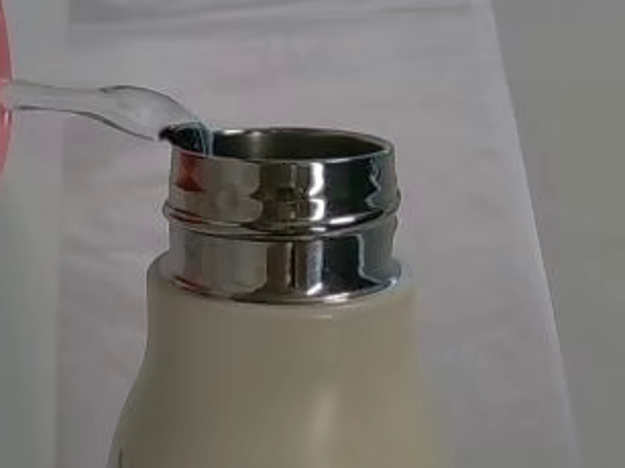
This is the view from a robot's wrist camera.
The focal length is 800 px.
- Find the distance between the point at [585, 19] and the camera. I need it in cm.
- It's 95.3 centimetres away.
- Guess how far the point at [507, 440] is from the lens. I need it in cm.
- I'd say 48.8 centimetres.
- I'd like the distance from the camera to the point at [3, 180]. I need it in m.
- Roughly 0.392 metres.
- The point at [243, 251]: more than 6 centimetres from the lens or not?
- yes
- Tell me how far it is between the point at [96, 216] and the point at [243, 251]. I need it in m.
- Around 0.450 metres, point to point.
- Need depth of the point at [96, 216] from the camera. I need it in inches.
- Estimated at 21.9 inches.
